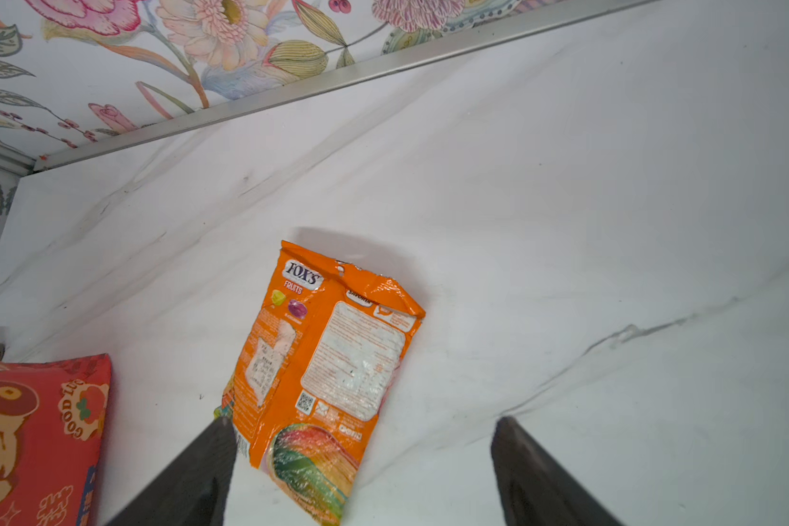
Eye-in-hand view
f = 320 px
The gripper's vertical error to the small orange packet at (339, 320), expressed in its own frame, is 0.055 meters down.
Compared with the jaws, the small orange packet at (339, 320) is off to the left.
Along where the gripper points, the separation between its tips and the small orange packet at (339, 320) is 0.126 meters.
